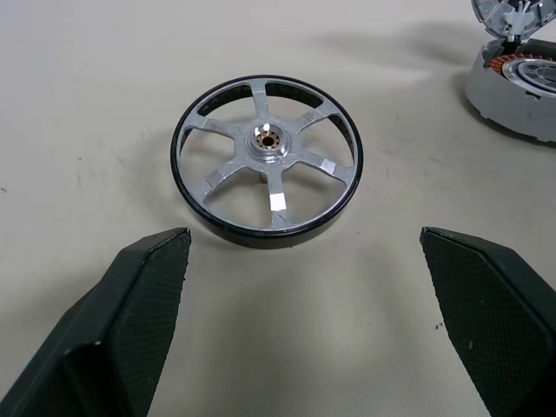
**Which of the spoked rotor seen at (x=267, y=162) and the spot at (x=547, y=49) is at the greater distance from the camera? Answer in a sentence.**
The spot at (x=547, y=49) lies farther out.

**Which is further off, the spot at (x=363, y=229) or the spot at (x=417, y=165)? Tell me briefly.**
Farther: the spot at (x=417, y=165)

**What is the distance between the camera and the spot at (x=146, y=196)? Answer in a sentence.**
It's 15.8cm away.

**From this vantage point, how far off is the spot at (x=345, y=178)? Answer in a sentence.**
The spot at (x=345, y=178) sits about 14.9cm away.

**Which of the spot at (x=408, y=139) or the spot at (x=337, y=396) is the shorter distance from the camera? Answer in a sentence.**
The spot at (x=337, y=396) is closer.

